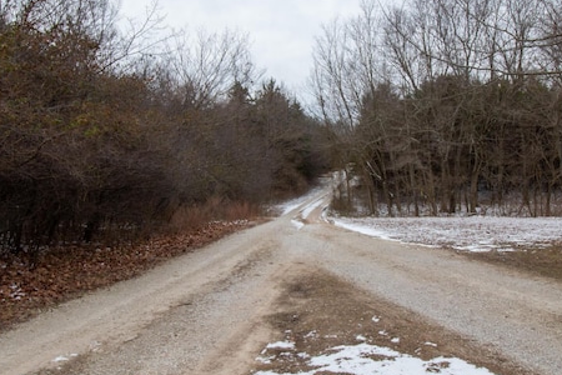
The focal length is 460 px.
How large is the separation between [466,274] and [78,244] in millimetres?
11209

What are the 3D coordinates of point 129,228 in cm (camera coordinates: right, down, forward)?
(-529, 143, 1673)

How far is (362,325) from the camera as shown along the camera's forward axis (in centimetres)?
556

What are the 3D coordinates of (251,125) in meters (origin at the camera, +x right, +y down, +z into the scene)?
(-3.08, -6.69, 50.40)

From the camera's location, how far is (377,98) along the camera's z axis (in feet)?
103

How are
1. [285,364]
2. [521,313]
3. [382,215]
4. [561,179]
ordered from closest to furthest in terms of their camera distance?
[285,364] → [521,313] → [561,179] → [382,215]

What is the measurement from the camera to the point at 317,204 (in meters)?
47.1

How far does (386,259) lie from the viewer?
33.8 feet

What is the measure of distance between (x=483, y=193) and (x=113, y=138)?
113ft

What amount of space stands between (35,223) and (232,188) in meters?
22.3

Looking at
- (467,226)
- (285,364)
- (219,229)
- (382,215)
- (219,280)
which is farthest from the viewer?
(382,215)

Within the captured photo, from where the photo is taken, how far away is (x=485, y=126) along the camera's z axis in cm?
2869

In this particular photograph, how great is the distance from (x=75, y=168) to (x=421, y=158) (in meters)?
26.0

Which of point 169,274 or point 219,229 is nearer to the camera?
point 169,274

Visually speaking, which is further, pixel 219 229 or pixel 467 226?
pixel 219 229

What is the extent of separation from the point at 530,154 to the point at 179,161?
2233 cm

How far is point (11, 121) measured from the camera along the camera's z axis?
7414 millimetres

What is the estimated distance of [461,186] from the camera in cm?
3371

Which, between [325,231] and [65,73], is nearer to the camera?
[65,73]

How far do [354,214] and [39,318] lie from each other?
31.0 m

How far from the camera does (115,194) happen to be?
48.8ft

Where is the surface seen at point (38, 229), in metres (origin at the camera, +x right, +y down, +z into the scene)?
(-6.36, 1.10, 12.73)

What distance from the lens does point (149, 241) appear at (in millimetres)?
16041
